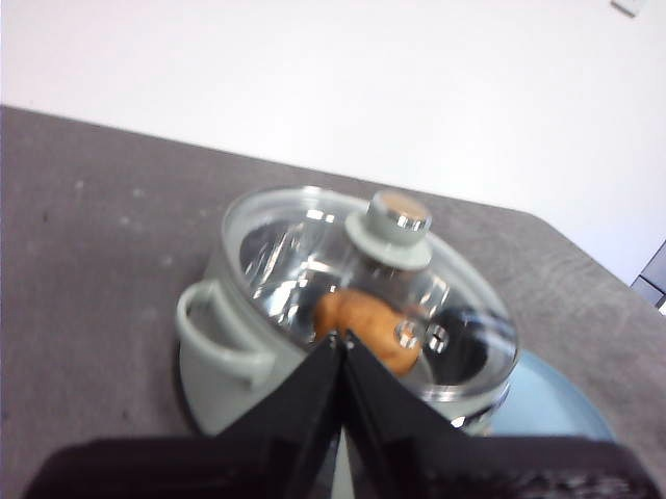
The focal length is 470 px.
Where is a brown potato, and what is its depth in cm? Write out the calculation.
Location: (346, 309)
Edges: (317, 305), (420, 350)
Size in pixels = sqrt((420 - 317)**2 + (350 - 305)**2) = 112 px
Actual size ~ 9.2 cm
Distance from the camera = focal length * actual size / size in pixels = 470 * 9.2 / 112 = 38.6 cm
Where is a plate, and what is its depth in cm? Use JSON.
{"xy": [542, 404], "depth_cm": 53.3}
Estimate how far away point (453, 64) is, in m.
0.90
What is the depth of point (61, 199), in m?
0.53
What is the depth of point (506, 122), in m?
1.03
